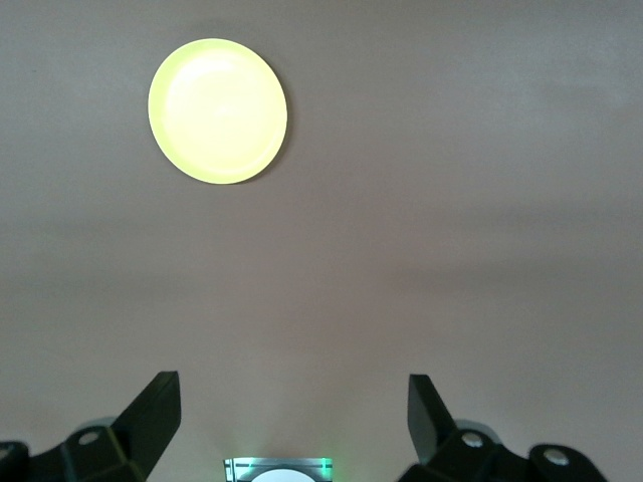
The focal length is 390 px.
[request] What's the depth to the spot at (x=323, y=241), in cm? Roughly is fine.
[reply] The depth is 58 centimeters.
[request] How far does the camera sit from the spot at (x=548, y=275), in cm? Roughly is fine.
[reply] Estimated at 60 centimeters.
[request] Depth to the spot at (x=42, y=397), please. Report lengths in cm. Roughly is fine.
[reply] That's 66 centimeters.
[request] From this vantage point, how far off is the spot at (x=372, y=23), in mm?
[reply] Roughly 500 millimeters.
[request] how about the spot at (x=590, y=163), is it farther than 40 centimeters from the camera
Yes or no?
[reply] Yes.
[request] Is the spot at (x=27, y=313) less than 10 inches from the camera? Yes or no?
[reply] No.
